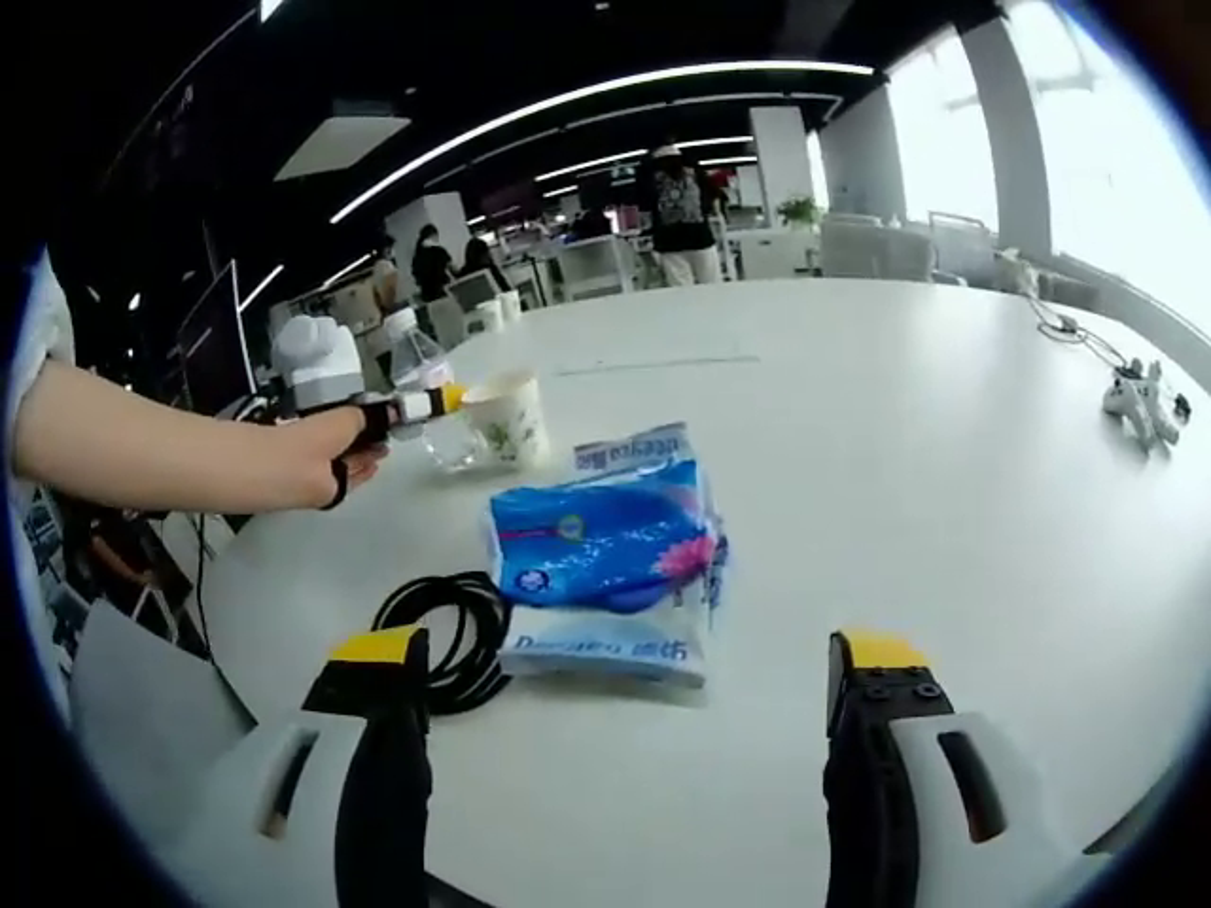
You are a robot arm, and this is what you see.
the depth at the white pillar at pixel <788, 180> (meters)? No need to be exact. Close to 4.07 meters.
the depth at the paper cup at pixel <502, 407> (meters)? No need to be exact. Close to 0.33 meters.
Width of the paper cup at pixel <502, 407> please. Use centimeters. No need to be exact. 7 centimeters, roughly.
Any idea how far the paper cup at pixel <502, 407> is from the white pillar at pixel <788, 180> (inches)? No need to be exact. Roughly 227 inches in a straight line.
